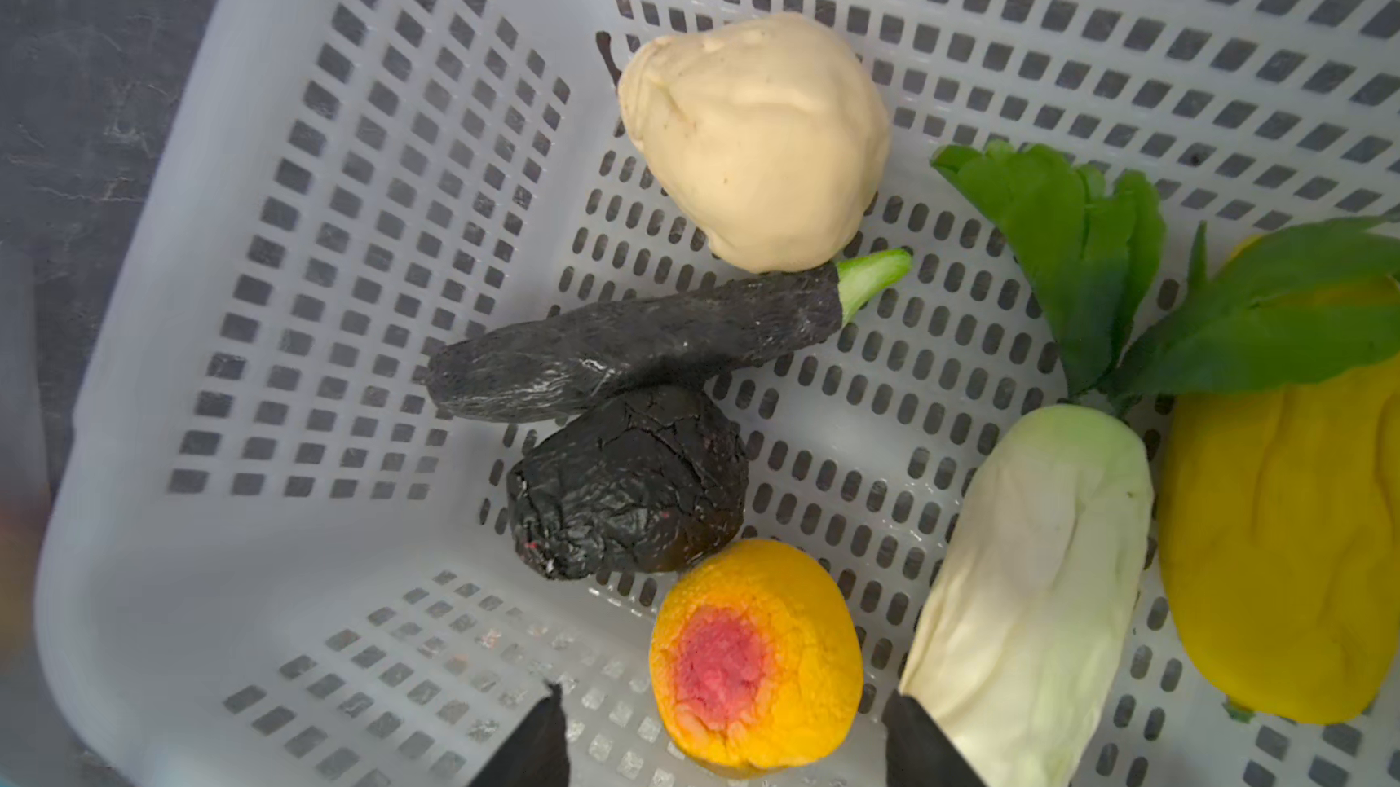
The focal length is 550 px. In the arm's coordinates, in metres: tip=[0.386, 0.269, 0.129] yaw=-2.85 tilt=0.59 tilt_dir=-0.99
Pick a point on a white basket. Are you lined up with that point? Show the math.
White basket: pixel (187, 200)
Where the gripper would land: (754, 639)
Offset right in the image: about -0.138 m
Offset up in the image: about 0.105 m
Image right, in the arm's axes = (cos(yaw), sin(yaw)) = (cos(-2.85), sin(-2.85)) = (-0.958, -0.287)
Image up, in the arm's axes = (-sin(yaw), cos(yaw)) = (0.287, -0.958)
Move = offset right * image right + offset up * image up = -0.138 * (-0.958, -0.287) + 0.105 * (0.287, -0.958) = (0.162, -0.061) m
New position = tip + move = (0.386, 0.269) + (0.162, -0.061) = (0.548, 0.208) m
Distance to move = sqrt(0.162^2 + (-0.061)^2) = 0.173 m
Lined up (within 0.02 m)? 0.173 >= 0.02, so no
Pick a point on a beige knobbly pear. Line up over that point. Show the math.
Beige knobbly pear: pixel (755, 141)
Where the gripper would land: (754, 639)
Offset right in the image: about 0.003 m
Offset up in the image: about 0.122 m
Image right, in the arm's axes = (cos(yaw), sin(yaw)) = (cos(-2.85), sin(-2.85)) = (-0.958, -0.287)
Image up, in the arm's axes = (-sin(yaw), cos(yaw)) = (0.287, -0.958)
Move = offset right * image right + offset up * image up = 0.003 * (-0.958, -0.287) + 0.122 * (0.287, -0.958) = (0.032, -0.118) m
New position = tip + move = (0.386, 0.269) + (0.032, -0.118) = (0.418, 0.151) m
Distance to move = sqrt(0.032^2 + (-0.118)^2) = 0.122 m
Lined up already (within 0.02 m)? 0.122 >= 0.02, so no
